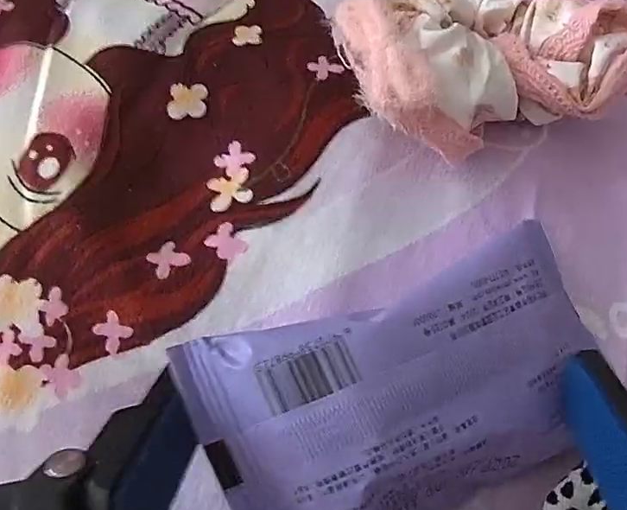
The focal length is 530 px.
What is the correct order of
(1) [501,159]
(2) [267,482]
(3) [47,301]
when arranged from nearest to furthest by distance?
(2) [267,482] < (3) [47,301] < (1) [501,159]

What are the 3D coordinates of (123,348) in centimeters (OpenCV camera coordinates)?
(-4.7, 2.3, 12.4)

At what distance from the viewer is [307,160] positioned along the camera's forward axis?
0.146 m

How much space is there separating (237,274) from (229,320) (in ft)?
0.040

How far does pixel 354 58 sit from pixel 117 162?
0.237 feet

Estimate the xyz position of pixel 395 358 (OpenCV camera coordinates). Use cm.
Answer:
(1.6, 2.1, 10.4)

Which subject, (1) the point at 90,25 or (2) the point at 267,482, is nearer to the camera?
(2) the point at 267,482

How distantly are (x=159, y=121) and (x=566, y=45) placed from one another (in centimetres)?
12.2

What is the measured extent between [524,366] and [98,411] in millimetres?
100

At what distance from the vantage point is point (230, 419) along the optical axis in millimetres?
97

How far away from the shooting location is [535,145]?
0.154 meters

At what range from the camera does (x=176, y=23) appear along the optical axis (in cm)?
16.3

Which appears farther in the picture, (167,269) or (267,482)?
(167,269)

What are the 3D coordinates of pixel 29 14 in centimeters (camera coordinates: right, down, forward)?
(-10.6, -8.3, 15.9)

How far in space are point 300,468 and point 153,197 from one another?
3.21 inches

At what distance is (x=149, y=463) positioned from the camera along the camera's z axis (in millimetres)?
84

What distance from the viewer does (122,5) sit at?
0.536ft

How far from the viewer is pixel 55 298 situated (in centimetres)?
12.7

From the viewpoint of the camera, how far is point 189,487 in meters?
0.112

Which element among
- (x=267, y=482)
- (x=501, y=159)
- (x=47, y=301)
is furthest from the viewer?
(x=501, y=159)

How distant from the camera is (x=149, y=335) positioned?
12.6 centimetres

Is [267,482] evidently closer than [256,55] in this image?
Yes
